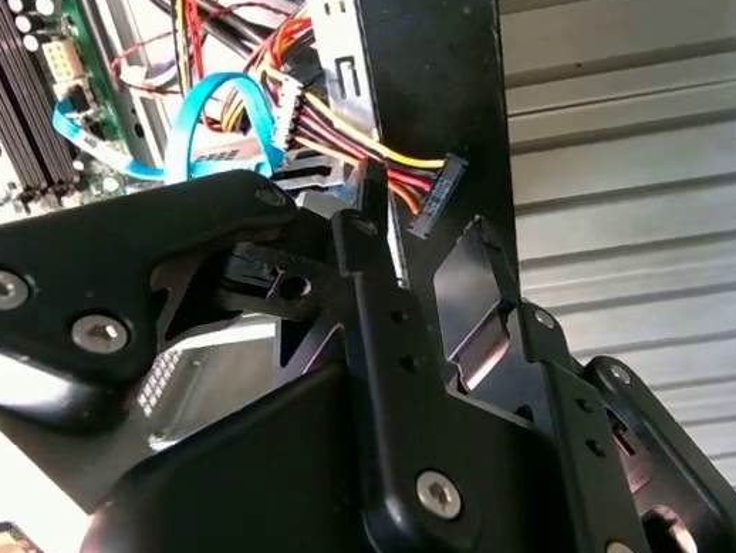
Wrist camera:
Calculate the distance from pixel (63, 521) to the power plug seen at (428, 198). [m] 0.110 m.
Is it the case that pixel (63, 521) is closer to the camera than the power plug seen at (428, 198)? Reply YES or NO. YES.
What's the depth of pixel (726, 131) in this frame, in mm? 323 mm.
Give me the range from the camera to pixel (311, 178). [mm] 242 mm.
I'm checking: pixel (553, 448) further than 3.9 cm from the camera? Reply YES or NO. YES.
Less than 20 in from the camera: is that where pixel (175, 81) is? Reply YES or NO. YES.
